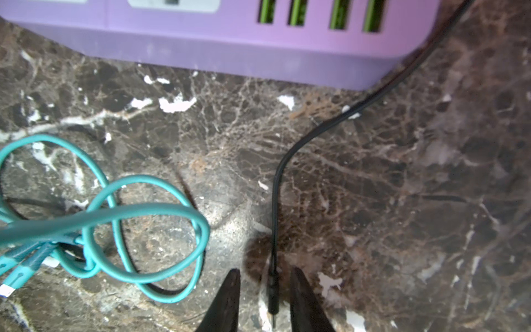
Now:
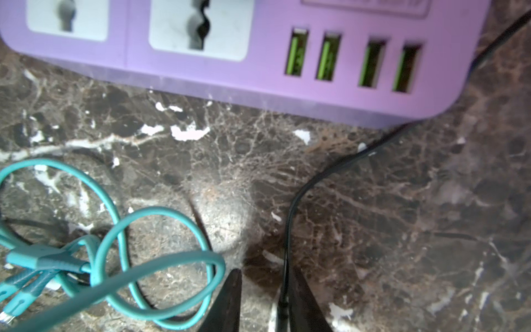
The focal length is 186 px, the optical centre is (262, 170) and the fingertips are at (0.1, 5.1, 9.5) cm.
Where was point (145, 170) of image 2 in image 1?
[135, 143]
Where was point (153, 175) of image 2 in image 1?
[144, 149]
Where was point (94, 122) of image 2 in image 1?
[87, 98]
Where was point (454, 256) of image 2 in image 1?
[443, 220]
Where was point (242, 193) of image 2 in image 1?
[229, 163]
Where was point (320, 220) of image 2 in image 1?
[306, 187]
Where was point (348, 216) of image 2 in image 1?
[334, 182]
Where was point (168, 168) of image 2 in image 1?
[158, 141]
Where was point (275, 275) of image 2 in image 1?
[263, 246]
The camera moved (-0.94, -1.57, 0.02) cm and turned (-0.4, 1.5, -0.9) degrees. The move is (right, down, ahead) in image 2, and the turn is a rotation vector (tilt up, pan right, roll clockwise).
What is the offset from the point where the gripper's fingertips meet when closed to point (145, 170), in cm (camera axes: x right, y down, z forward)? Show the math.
In image 1: (135, 143)
Lens distortion: small, but non-square pixels can throw off triangulation
Estimated depth ≈ 10.3 cm
Right of the camera = (x − centre x) × depth ÷ focal length = (145 − 262) × 10.3 ÷ 186 = -6.5 cm
Down from the camera = (y − centre y) × depth ÷ focal length = (170 − 170) × 10.3 ÷ 186 = 0.0 cm
Offset = (right, down, depth) − fingertips = (-6.5, 0.0, 10.3) − (0.1, 5.1, 9.5) = (-6.6, -5.1, 0.8) cm
Would the fingertips close on that exact spot? no
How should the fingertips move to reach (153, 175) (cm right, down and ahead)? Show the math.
In image 1: (144, 149)
Lens distortion: small
With the camera's turn undone = (144, 149) rotated by (0.4, -1.5, 0.9) degrees = (137, 145)
Shift in y = 145 − 175 = -30 px
Pixels from centre = 145 − 170 = -25 px
Depth = (focal length × move down − pixels from centre × move ahead) ÷ shift = (186 × (-1.57) − (-25) × 0.02) ÷ (-30) = (-292.02 − (-0.5)) ÷ (-30) = -291.52 ÷ (-30) = 9.7 cm
Right of the camera = (x − centre x) × depth ÷ focal length = (153 − 262) × 9.7 ÷ 186 = -5.7 cm
Down from the camera = (y − centre y) × depth ÷ focal length = (175 − 170) × 9.7 ÷ 186 = 0.3 cm
Offset = (right, down, depth) − fingertips = (-5.7, 0.3, 9.7) − (0.1, 5.1, 9.5) = (-5.8, -4.8, 0.2) cm
Would the fingertips close on that exact spot? no
